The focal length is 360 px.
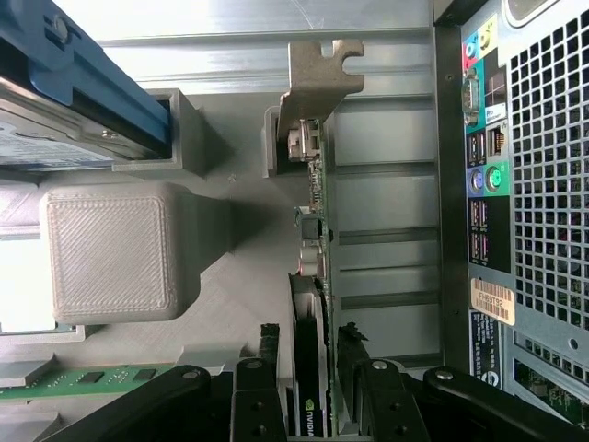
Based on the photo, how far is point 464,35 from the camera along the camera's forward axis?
0.643 feet

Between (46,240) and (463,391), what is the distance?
0.101 meters

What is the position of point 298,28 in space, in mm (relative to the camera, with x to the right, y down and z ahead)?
(3, -117, 214)

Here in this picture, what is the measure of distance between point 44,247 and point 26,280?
6.03 inches

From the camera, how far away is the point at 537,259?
15.1 cm

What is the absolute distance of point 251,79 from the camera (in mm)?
215

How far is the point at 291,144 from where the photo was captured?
0.509 feet

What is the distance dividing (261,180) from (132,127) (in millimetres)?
90

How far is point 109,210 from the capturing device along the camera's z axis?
7.1 centimetres

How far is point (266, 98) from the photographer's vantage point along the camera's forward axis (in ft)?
0.692

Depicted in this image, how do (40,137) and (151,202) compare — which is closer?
(151,202)

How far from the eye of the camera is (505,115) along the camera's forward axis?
0.545ft

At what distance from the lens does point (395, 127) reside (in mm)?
219

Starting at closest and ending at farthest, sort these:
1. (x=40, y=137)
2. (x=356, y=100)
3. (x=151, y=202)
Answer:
(x=151, y=202)
(x=40, y=137)
(x=356, y=100)

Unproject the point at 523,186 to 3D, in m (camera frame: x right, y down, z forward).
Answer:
(0.100, -0.017, 0.157)

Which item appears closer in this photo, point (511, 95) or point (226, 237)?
point (511, 95)

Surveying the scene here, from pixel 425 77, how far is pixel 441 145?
0.154 feet
